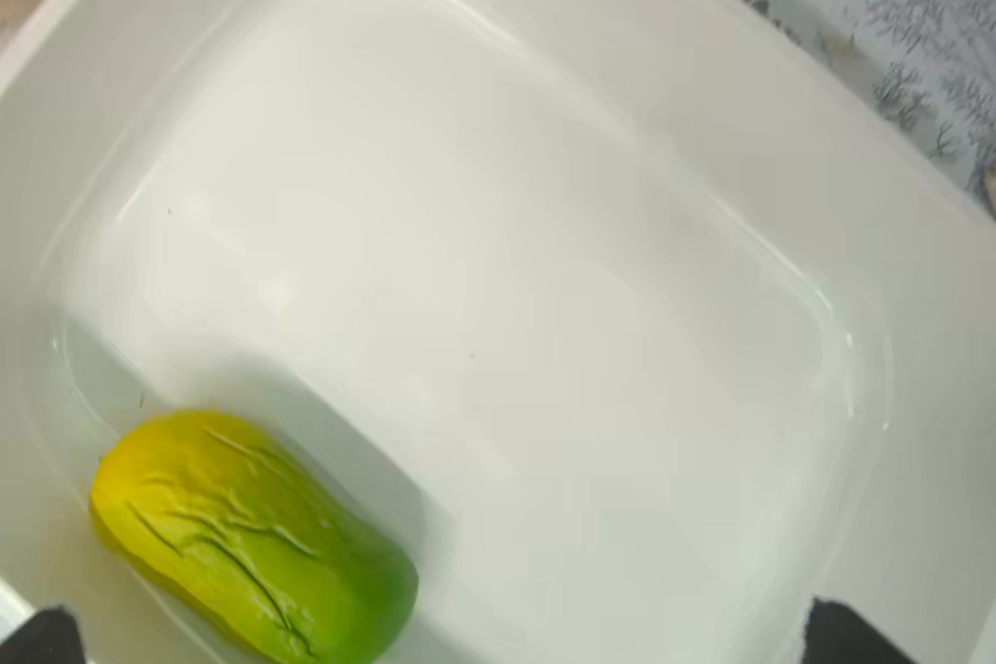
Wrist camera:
Question: As seen in the photo, which lies farther from the camera: the tray or the yellow-green mango?
Options: the tray | the yellow-green mango
Answer: the tray

Question: What's the physical length of the yellow-green mango?
Options: 194 mm | 71 mm | 117 mm
Answer: 117 mm

Question: Calculate the distance from the yellow-green mango at (257, 541) to the tray at (511, 218).
Options: 87 mm | 48 mm | 26 mm | 157 mm
Answer: 157 mm

